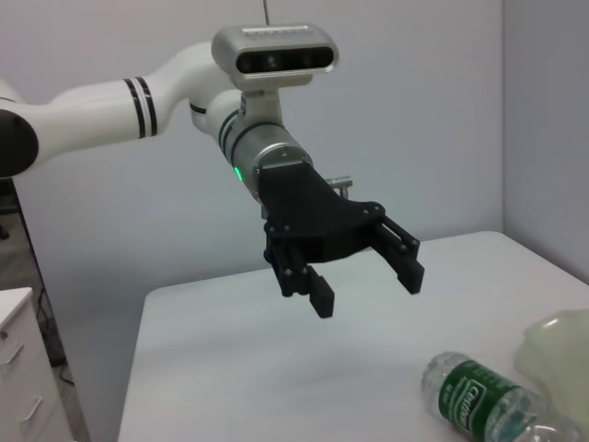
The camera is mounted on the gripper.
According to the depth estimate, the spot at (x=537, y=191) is 865 millimetres from the camera.
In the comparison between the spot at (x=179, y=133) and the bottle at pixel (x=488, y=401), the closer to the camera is the bottle at pixel (x=488, y=401).
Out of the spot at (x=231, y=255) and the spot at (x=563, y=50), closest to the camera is the spot at (x=563, y=50).
